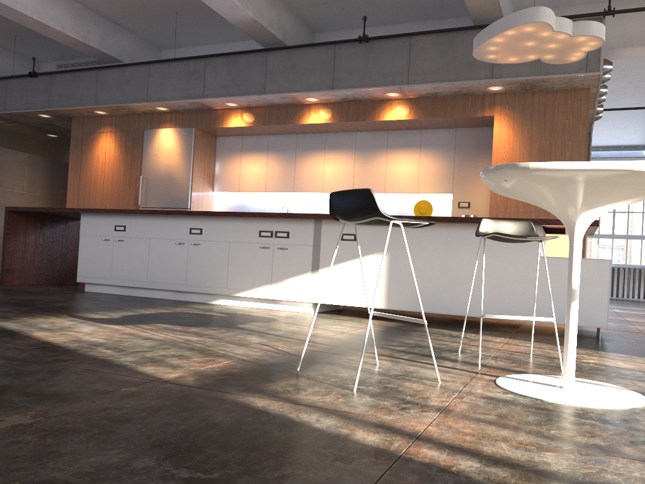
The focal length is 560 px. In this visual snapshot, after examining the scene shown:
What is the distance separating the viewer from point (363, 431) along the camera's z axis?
169 cm

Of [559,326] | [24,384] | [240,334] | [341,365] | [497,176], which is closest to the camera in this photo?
[24,384]

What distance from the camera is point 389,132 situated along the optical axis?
26.1 feet

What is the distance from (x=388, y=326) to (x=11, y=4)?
633 cm

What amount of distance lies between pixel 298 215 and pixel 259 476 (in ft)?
13.6

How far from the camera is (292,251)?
5.50 m

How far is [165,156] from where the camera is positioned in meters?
8.66

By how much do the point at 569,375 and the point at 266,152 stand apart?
6963 mm

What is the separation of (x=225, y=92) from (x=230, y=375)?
6.20 metres

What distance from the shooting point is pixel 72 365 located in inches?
94.7

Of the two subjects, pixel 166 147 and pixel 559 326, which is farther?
pixel 166 147

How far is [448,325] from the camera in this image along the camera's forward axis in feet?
16.5

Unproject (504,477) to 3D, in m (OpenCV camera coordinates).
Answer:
(0.39, 0.55, 1.38)

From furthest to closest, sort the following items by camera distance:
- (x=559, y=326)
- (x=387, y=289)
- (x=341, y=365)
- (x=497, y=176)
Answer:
(x=559, y=326)
(x=387, y=289)
(x=341, y=365)
(x=497, y=176)

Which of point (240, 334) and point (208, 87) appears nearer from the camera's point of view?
point (240, 334)

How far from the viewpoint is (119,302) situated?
5.38 meters

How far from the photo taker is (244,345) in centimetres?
323

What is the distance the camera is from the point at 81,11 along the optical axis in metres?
7.98

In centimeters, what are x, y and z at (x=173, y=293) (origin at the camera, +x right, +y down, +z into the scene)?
(-188, 43, 608)

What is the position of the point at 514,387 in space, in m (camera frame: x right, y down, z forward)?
(0.73, 0.58, 2.44)

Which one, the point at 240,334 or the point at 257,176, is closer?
the point at 240,334

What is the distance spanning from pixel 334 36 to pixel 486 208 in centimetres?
347

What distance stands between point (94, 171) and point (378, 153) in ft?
15.8
